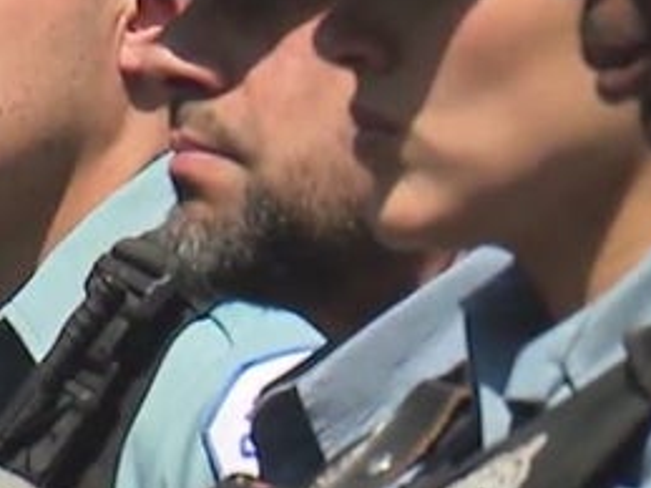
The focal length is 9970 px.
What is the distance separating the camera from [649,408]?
308 inches

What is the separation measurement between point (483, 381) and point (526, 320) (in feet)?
0.56

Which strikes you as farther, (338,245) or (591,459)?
(338,245)

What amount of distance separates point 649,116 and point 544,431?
2.61 ft

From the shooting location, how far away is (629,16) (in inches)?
282

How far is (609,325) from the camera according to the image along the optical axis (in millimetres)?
8251

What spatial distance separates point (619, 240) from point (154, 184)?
259 centimetres

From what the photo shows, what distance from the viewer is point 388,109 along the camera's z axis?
28.4ft

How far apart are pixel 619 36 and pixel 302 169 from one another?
8.63 ft

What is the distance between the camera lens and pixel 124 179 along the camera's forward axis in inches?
443

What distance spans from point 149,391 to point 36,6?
114cm

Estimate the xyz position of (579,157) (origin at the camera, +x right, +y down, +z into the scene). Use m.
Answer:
(0.22, -0.07, 8.49)

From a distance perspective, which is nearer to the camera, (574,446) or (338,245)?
(574,446)

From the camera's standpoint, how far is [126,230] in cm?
1101

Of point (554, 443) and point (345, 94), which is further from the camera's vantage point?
point (345, 94)

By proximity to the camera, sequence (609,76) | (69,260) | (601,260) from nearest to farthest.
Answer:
(609,76) < (601,260) < (69,260)

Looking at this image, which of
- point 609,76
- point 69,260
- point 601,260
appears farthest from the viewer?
point 69,260

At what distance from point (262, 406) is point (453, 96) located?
37.0 inches

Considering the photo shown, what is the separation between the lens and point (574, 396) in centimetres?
800

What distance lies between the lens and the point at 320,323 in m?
10.1

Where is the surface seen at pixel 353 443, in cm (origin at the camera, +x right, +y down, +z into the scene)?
(2, 18, 901)

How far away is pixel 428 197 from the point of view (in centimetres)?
851

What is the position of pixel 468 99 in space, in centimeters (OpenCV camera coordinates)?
(12, -12, 856)
